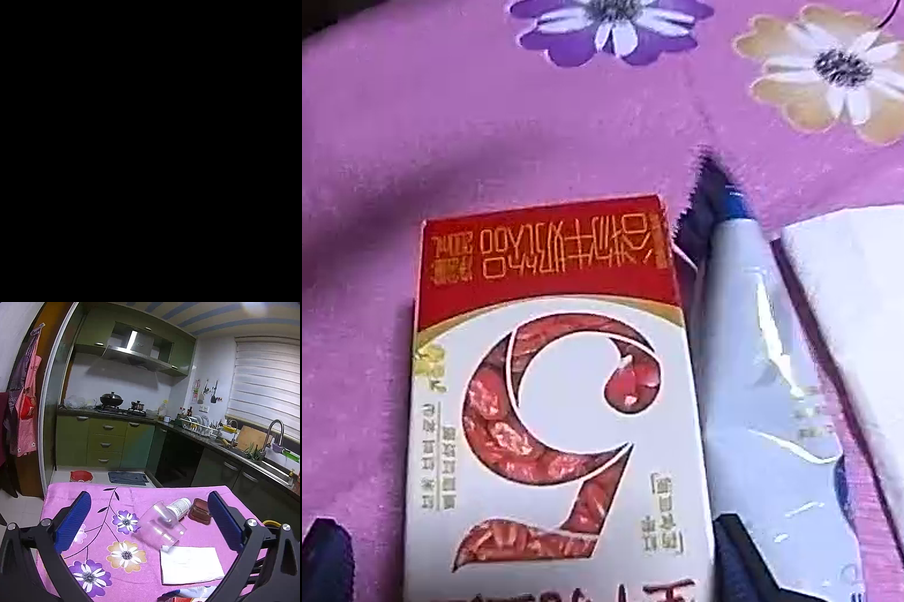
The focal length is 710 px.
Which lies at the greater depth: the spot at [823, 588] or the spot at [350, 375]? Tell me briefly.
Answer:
The spot at [350, 375], by depth.
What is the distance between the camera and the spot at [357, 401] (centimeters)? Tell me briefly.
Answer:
About 16 centimetres from the camera.
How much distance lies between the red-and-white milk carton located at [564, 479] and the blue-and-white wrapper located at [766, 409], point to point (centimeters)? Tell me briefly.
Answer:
Somewhere around 4 centimetres.
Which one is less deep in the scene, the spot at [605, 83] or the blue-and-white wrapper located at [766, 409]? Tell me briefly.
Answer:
the blue-and-white wrapper located at [766, 409]
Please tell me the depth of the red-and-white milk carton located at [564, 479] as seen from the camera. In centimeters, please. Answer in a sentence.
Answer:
The red-and-white milk carton located at [564, 479] sits about 12 centimetres away.
